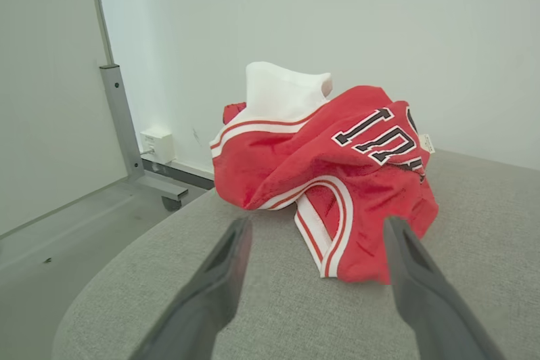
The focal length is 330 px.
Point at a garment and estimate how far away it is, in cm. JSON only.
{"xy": [327, 170], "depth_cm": 28.3}
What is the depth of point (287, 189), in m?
0.295
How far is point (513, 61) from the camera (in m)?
0.583
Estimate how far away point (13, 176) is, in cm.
70.2
